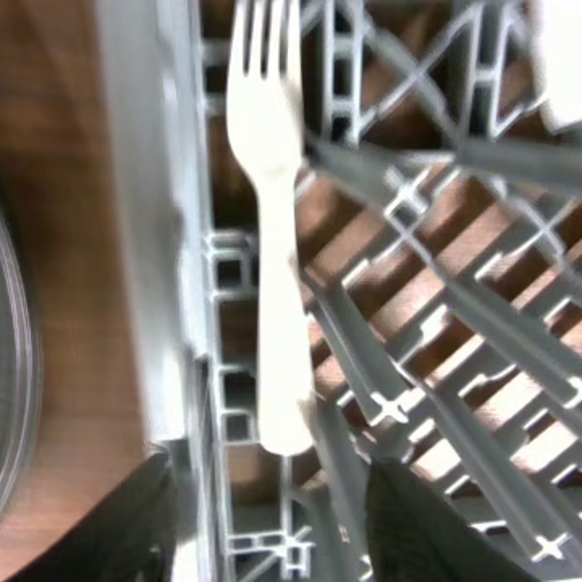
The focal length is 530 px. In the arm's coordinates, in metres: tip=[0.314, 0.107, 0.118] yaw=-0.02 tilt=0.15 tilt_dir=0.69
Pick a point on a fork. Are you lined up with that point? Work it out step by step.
Fork: at (264, 88)
Going straight down, the gripper lands at: (239, 288)
Offset right in the picture ≈ 0.009 m
Offset up in the picture ≈ 0.070 m
Picture right, in the arm's axes = (cos(yaw), sin(yaw)) = (cos(-0.02), sin(-0.02)) = (1.000, -0.020)
Picture up, in the arm's axes = (-sin(yaw), cos(yaw)) = (0.020, 1.000)
Move = offset right × picture right + offset up × picture up = 0.009 × (1.000, -0.020) + 0.070 × (0.020, 1.000) = (0.010, 0.070) m
New position = tip + move = (0.314, 0.107) + (0.010, 0.070) = (0.324, 0.177) m
Distance to move = √(0.010² + 0.070²) = 0.071 m
Lined up (within 0.02 m)? 0.071 ≥ 0.02, so no
